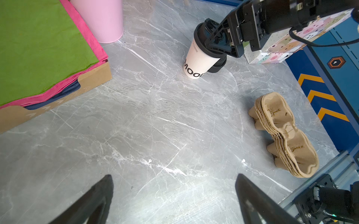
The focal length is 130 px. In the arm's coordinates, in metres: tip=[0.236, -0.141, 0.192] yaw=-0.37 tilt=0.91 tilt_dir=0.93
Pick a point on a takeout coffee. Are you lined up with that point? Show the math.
Takeout coffee: at (200, 62)
Going straight down, the gripper lands at: (144, 172)
Gap right in the picture ≈ 0.100 m
Gap up in the picture ≈ 0.221 m
Picture right, in the arm's axes = (cos(yaw), sin(yaw)) = (cos(-0.37), sin(-0.37)) = (0.932, -0.362)
Picture up, in the arm's axes = (-sin(yaw), cos(yaw)) = (0.362, 0.932)
Move = gap right · picture right + gap up · picture up = 0.100 · (0.932, -0.362) + 0.221 · (0.362, 0.932) = (0.173, 0.170) m
Goal = tip + move = (0.236, -0.141) + (0.173, 0.170) = (0.409, 0.029) m
Distance to move = √(0.173² + 0.170²) = 0.243 m
Lined up (within 0.02 m)? 0.243 ≥ 0.02, so no
